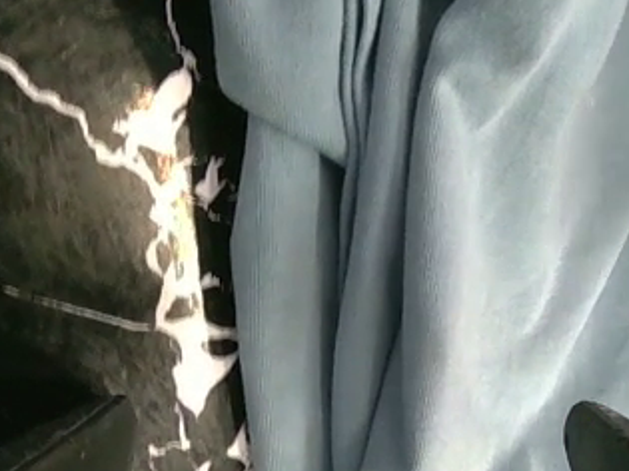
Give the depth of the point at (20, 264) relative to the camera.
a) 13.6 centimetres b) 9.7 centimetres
a
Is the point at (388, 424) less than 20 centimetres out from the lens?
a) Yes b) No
a
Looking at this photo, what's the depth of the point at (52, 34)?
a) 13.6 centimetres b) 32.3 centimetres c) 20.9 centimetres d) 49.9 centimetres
a
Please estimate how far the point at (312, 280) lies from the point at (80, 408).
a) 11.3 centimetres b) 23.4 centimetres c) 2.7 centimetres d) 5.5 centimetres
d
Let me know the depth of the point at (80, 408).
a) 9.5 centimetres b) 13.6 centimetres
b
